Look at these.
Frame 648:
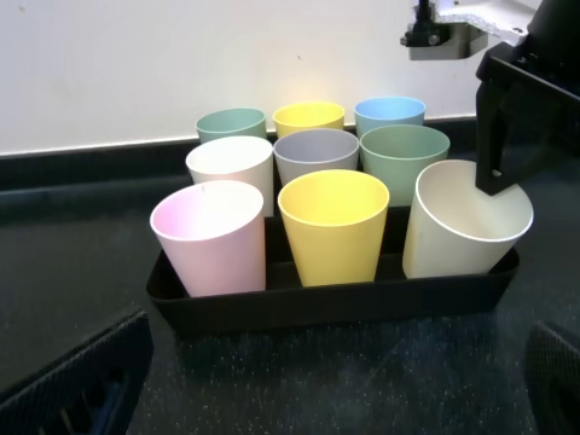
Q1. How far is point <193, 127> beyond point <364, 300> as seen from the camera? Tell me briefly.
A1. Around 0.218 m deeper.

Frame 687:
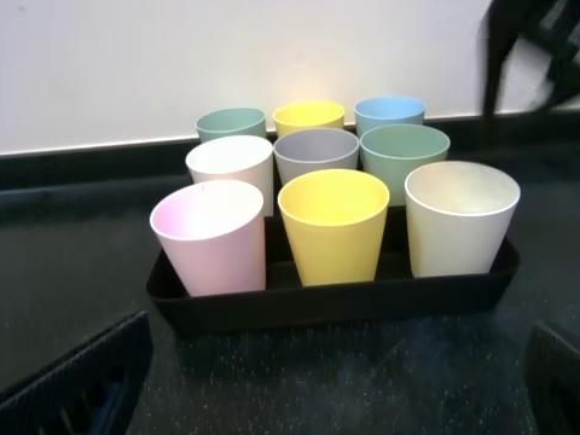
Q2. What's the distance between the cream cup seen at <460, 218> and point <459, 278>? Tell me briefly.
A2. My estimate is 0.044 m.

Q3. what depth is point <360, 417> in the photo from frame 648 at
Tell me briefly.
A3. Maybe 0.226 m.

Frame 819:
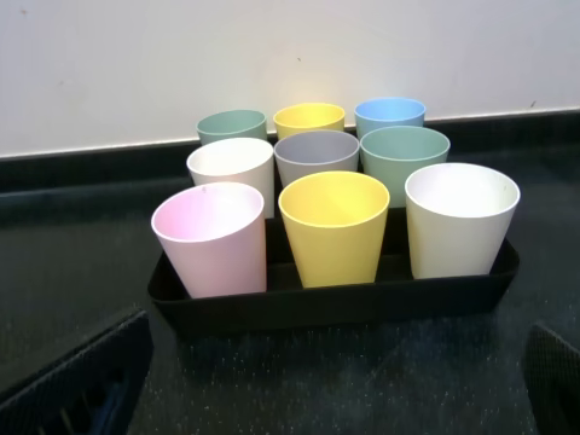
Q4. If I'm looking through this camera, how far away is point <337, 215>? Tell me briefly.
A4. Close to 0.315 m.

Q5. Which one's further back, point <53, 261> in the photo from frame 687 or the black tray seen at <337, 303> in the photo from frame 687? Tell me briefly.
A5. Point <53, 261> in the photo from frame 687.

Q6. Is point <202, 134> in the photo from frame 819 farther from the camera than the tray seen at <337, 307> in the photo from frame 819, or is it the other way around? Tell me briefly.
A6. Point <202, 134> in the photo from frame 819 is the farther one.

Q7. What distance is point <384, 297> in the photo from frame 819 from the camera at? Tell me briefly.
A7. Around 0.270 m.

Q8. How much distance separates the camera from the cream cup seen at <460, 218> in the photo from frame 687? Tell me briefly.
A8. It's roughly 0.243 m from the lens.

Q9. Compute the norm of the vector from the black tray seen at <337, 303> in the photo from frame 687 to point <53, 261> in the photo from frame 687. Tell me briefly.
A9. Roughly 0.287 m in a straight line.

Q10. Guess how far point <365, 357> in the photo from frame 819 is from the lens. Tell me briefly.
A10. The camera is 0.263 m from point <365, 357> in the photo from frame 819.

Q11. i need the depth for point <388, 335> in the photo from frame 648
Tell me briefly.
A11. About 0.274 m.

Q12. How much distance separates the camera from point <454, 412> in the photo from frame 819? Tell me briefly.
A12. That's 0.222 m.

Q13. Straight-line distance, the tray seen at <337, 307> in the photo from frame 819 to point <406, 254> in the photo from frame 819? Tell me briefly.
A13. 0.102 m or so.

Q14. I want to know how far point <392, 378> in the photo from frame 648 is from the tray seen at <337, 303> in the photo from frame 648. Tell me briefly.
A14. Around 0.060 m, point to point.

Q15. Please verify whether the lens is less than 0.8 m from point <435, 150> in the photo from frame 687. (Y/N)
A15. Y

